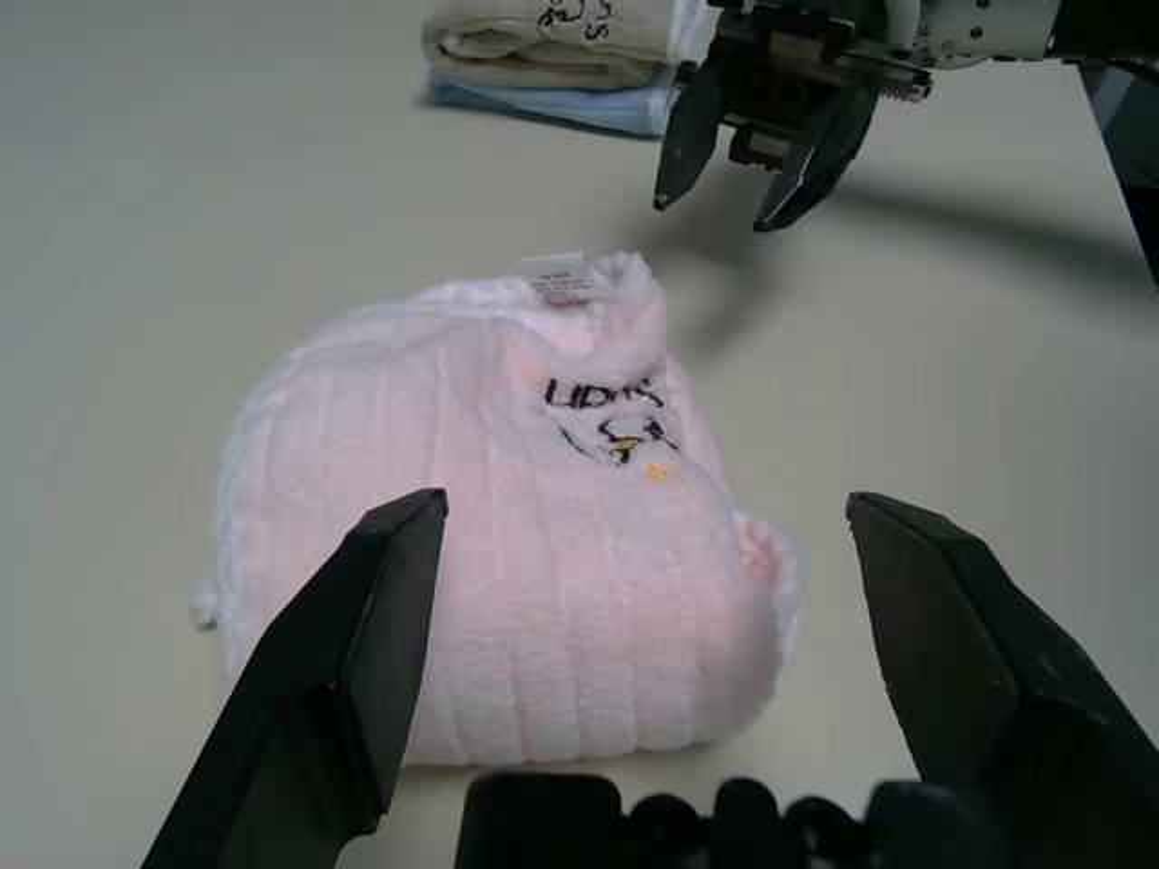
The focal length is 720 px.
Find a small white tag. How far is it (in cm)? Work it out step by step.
Pixel: (562, 279)
Edges: (529, 283), (592, 277)
Size in pixels = sqrt((592 - 529)**2 + (283 - 277)**2) = 63 px
Actual size ~ 2.2 cm
Distance from the camera = focal length * actual size / size in pixels = 720 * 2.2 / 63 = 25.1 cm
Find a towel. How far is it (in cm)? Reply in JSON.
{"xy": [618, 607], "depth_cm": 16.4}
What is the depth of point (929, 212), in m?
0.406
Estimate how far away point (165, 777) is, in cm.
18.8
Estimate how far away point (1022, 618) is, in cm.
8.2
